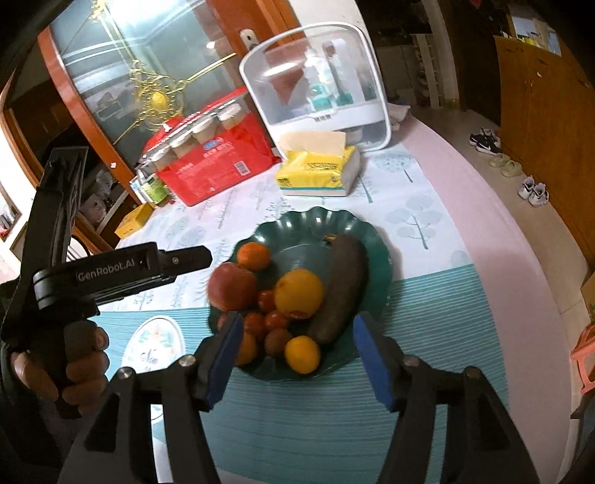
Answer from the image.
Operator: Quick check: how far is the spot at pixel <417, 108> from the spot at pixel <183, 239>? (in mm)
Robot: About 3012 mm.
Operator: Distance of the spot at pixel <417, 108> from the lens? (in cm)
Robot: The camera is 211.9 cm from the spot at pixel <417, 108>.
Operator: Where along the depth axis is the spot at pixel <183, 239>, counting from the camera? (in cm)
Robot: The spot at pixel <183, 239> sits about 48.6 cm away.
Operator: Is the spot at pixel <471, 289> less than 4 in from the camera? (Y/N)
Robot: N
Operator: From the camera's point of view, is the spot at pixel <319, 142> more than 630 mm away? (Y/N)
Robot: N
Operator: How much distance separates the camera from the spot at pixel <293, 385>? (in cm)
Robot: Roughly 21.3 cm.
